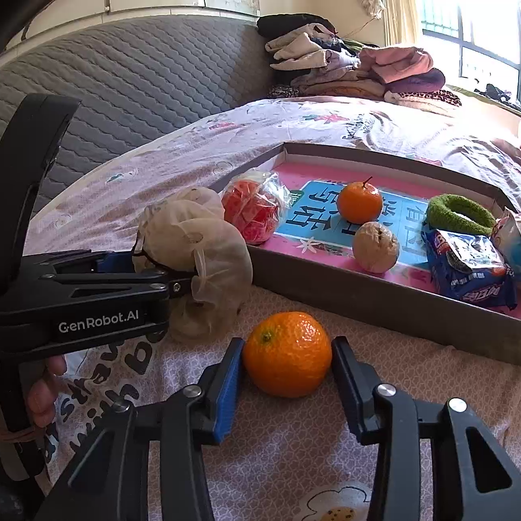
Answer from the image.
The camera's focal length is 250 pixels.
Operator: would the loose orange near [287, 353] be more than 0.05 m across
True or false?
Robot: false
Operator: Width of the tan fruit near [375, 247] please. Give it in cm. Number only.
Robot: 3.2
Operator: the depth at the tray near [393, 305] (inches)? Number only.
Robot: 4.7
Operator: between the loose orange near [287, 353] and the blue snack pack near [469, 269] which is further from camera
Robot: blue snack pack
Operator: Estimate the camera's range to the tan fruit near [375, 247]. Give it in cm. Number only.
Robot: 14.3
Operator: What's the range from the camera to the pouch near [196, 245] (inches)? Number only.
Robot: 4.5
